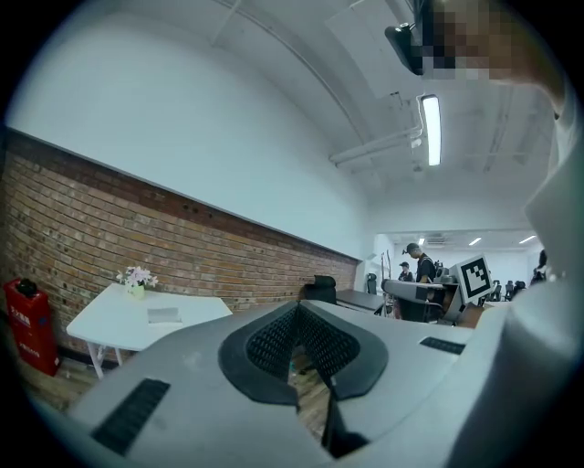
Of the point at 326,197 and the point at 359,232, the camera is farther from the point at 359,232.
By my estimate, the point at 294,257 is 5 ft from the camera.
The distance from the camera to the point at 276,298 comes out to 4 ft.
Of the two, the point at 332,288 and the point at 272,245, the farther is the point at 332,288.
